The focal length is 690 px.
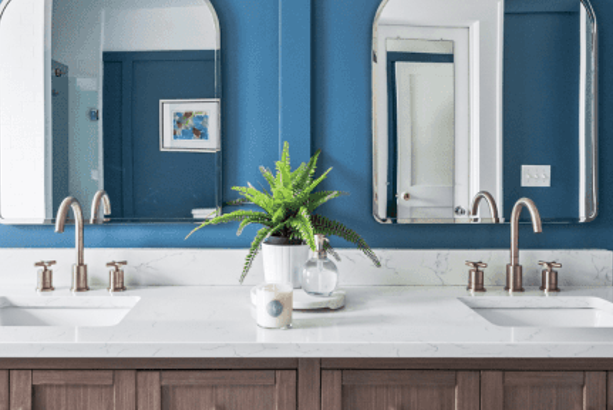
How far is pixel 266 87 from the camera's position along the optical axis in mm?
2205

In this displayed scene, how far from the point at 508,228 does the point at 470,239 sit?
13 cm

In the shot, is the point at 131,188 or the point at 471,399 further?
the point at 131,188

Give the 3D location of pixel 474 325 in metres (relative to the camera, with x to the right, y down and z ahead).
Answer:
(0.41, 0.29, 1.74)

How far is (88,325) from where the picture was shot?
2049mm

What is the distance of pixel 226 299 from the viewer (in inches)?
79.6

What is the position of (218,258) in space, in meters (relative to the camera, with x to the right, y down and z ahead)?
(-0.29, 0.17, 2.21)

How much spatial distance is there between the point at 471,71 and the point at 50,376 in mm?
1515

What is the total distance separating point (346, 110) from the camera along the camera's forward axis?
2.22 m

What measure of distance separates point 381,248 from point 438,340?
656mm

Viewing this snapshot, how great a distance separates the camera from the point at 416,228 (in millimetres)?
2257

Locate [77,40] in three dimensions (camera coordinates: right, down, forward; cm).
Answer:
(-73, -53, 215)

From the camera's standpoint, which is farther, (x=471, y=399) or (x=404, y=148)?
(x=404, y=148)

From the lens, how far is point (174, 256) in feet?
7.22

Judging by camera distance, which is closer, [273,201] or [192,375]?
[192,375]

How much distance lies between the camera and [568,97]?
2236mm

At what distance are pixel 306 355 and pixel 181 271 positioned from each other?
0.75 metres

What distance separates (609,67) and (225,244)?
4.48 feet

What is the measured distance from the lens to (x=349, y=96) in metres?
2.22

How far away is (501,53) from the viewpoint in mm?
2214

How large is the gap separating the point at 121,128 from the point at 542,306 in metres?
1.40
